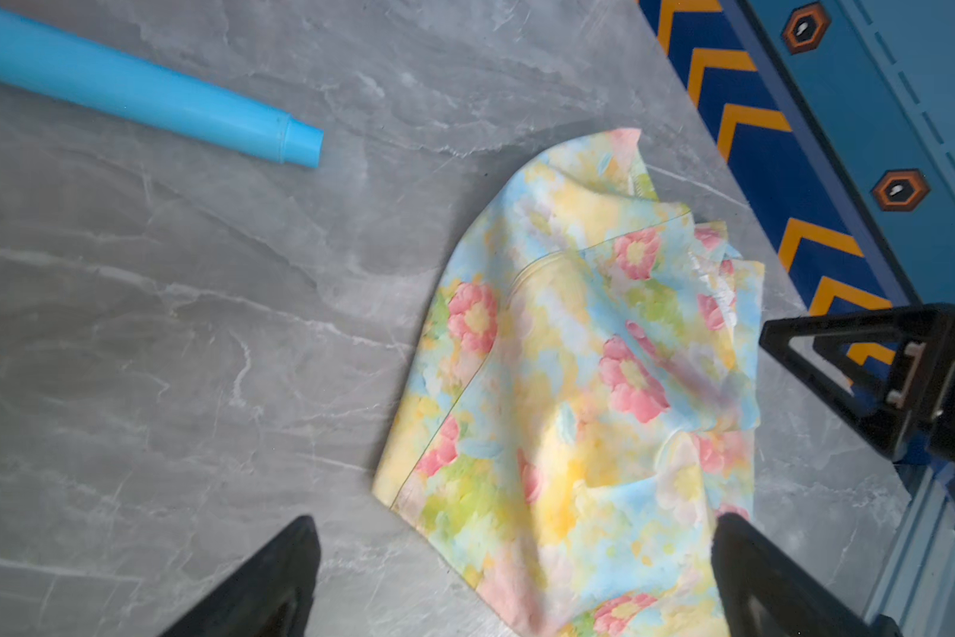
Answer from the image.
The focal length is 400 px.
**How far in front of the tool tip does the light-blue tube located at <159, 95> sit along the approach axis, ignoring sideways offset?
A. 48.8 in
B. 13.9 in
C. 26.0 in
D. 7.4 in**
D.

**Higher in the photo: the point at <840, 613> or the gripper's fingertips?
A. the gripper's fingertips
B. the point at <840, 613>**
A.

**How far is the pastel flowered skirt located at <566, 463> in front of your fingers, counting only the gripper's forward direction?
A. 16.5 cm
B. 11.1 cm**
B.

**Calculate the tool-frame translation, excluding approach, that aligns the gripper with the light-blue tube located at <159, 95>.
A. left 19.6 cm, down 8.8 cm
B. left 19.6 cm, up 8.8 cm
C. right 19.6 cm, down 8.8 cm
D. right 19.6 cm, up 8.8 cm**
B.

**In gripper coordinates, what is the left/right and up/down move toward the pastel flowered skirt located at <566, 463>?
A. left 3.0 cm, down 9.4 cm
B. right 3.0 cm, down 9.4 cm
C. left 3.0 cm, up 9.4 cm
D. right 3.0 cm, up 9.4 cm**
B.

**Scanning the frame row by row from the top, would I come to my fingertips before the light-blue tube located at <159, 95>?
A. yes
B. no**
B.

